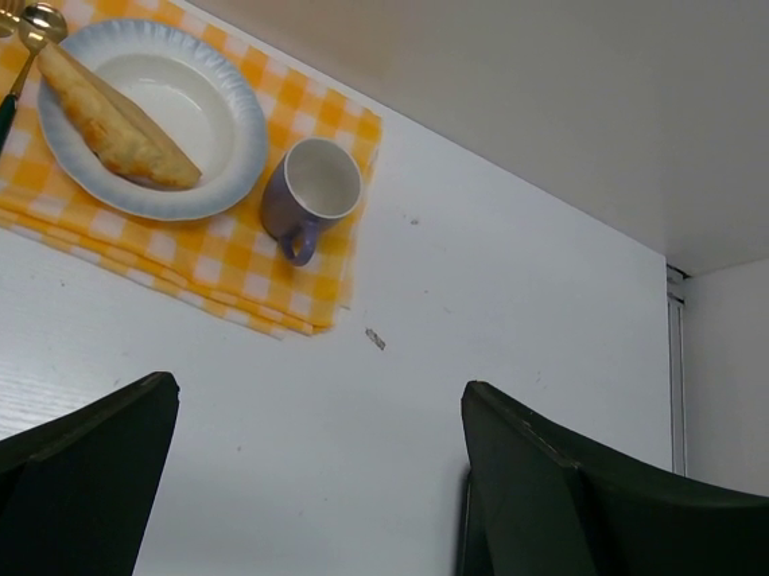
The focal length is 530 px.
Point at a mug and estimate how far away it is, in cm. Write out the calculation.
Position in the image: (313, 191)
Opposite edges: (272, 235), (345, 152)
Size in the image = √((345 - 272)² + (235 - 152)²) = 111 px
Real size ≈ 11.1 cm
Distance = focal length × real size / size in the image = 530 × 11.1 / 111 = 53.0 cm
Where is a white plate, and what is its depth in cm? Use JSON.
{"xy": [183, 84], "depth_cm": 53.6}
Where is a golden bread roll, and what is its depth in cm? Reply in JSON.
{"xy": [117, 131], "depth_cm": 43.8}
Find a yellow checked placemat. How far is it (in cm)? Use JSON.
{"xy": [217, 263], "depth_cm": 52.7}
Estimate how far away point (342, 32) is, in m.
0.58
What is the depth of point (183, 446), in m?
0.49
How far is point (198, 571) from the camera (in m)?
0.47
